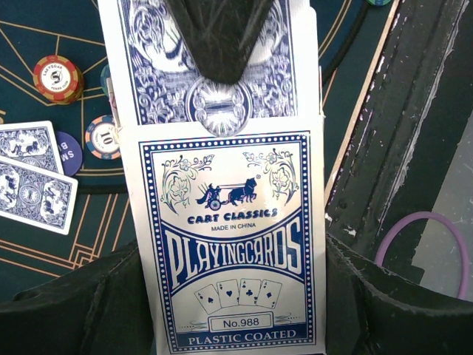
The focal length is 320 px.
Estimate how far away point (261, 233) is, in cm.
10.7
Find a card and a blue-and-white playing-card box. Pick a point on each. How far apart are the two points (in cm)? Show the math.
Card: at (31, 194), depth ≈ 31.6 cm
Blue-and-white playing-card box: at (227, 192), depth ≈ 10.3 cm
Difference across the image ≈ 21.8 cm
Depth difference = 31.6 − 10.3 = 21.3 cm
Total distance = √(difference across the image² + depth difference²) = √(21.8² + 21.3²) = 30.5 cm
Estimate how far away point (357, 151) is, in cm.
33.5
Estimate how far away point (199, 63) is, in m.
0.10
